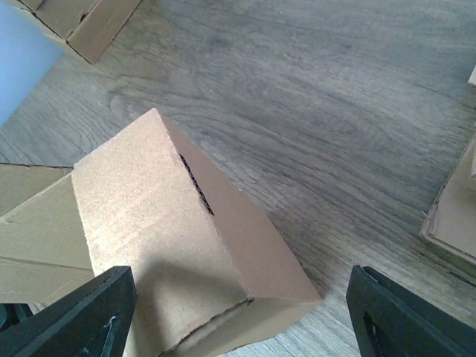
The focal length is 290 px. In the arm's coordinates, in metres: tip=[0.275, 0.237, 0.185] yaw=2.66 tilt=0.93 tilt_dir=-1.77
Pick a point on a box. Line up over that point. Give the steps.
Box: at (146, 204)
Spot straight below the gripper: (241, 283)
Gap right in the picture ≈ -0.033 m
Gap up in the picture ≈ 0.028 m
Picture right, in the arm's axes = (cos(yaw), sin(yaw)) = (cos(2.66), sin(2.66)) = (-0.886, 0.463)
Picture up, in the arm's axes = (-sin(yaw), cos(yaw)) = (-0.463, -0.886)
Move = gap right × picture right + gap up × picture up = -0.033 × (-0.886, 0.463) + 0.028 × (-0.463, -0.886) = (0.016, -0.040) m
Goal = tip + move = (0.275, 0.237) + (0.016, -0.040) = (0.291, 0.197) m
Distance to move = √(0.016² + (-0.040)²) = 0.043 m
Already lined up (within 0.02 m)? 0.043 ≥ 0.02, so no
